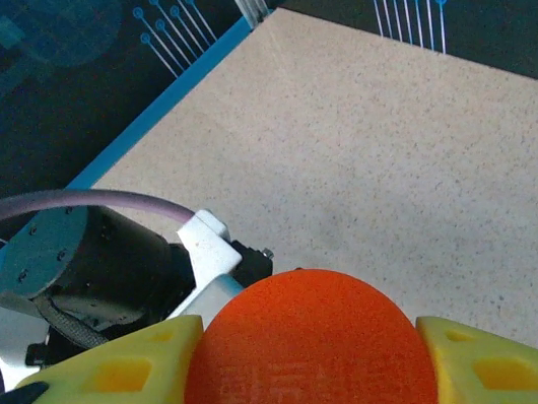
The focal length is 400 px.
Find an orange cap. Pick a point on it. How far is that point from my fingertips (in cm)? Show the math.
Where the fingertips would meet: pixel (311, 338), depth ≈ 9.3 cm
Orange cap: pixel (312, 349), depth ≈ 7.5 cm
Ahead = object depth - fingertip depth = 7.5 - 9.3 = -1.8 cm
Right of the fingertips ≈ 0.0 cm
Down from the fingertips ≈ -0.4 cm
Total distance = √(ahead² + right² + down²) = √((-1.8)² + 0.0² + (-0.4)²) = 1.8 cm
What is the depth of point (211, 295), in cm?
14.3
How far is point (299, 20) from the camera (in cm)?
72.3
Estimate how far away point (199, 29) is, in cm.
77.5
